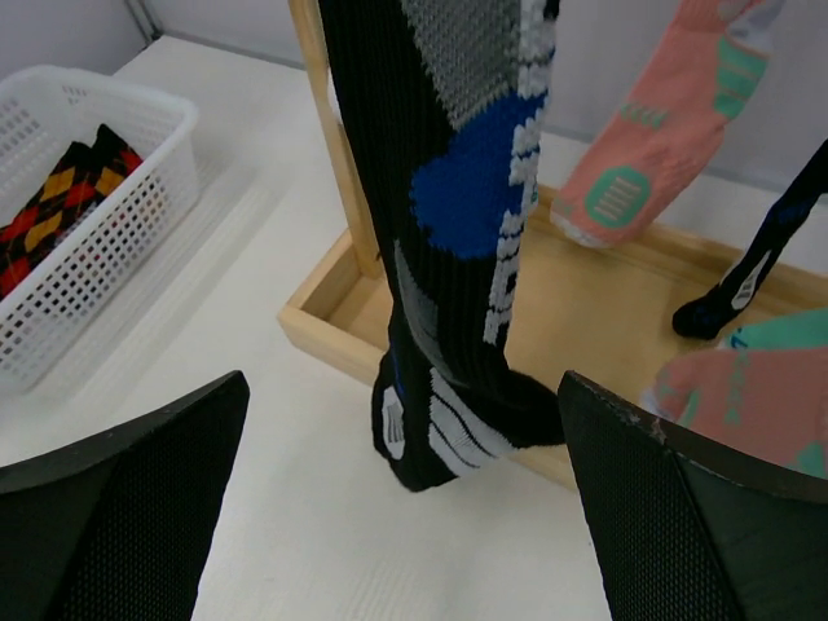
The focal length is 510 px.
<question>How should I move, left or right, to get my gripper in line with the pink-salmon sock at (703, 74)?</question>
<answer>Right</answer>
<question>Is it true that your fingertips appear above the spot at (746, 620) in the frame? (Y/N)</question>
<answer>Y</answer>
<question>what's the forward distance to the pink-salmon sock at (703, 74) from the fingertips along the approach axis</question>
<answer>250 mm</answer>
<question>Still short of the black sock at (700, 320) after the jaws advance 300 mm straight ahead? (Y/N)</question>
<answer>N</answer>
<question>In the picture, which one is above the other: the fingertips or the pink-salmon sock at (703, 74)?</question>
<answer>The pink-salmon sock at (703, 74)</answer>
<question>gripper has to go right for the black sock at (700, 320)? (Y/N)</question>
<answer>Y</answer>
